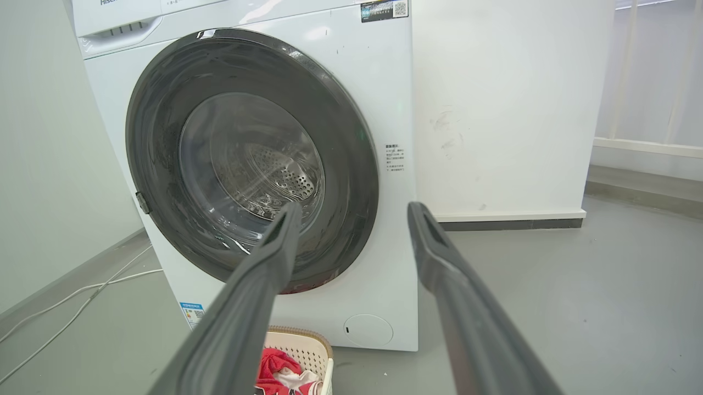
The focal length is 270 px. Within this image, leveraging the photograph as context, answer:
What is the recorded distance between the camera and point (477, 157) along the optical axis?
1006mm

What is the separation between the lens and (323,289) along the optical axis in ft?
1.936

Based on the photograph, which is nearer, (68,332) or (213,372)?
(213,372)

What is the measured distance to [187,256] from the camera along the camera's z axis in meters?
0.576

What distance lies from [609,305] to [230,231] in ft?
3.260

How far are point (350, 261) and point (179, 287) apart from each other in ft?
1.577

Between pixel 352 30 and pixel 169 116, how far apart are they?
349mm

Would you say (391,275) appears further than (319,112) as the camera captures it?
Yes

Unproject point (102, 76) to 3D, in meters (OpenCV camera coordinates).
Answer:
(-0.460, -0.219, 0.486)

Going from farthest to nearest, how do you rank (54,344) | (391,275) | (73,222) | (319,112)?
(73,222) → (54,344) → (391,275) → (319,112)

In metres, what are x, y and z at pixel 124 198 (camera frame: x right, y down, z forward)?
(-1.066, 0.026, 1.260)

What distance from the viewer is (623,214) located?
42.51 inches

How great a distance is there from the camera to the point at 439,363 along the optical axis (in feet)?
2.030

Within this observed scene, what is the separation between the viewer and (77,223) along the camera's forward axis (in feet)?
3.462

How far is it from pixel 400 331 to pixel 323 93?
1.735 ft

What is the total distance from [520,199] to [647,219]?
53.7cm

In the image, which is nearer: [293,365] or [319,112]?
[319,112]

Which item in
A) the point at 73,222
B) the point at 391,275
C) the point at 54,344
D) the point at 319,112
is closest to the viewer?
the point at 319,112

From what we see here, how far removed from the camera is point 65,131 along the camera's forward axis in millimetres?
1016

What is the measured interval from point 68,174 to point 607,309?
1.874m

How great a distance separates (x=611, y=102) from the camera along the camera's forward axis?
117.8cm

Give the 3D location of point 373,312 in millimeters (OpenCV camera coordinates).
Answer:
(53, 264, 595)

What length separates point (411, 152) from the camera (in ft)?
1.453
